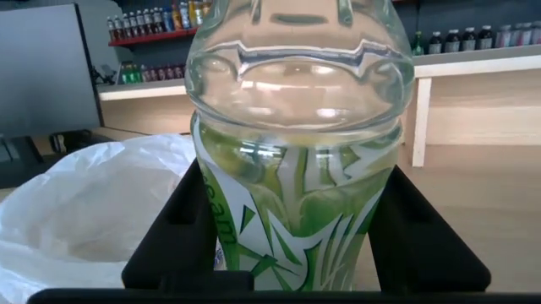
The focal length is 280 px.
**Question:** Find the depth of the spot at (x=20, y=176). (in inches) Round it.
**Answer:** It's 28 in away.

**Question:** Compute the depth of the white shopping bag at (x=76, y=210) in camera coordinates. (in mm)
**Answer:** I'd estimate 415 mm.

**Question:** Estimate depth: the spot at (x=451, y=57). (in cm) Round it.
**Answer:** 47 cm from the camera.

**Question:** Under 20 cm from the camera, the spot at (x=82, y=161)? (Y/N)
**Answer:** N

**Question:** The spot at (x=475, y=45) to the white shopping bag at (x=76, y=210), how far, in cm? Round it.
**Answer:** Somewhere around 199 cm.

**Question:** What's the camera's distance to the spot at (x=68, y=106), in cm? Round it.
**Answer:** About 67 cm.

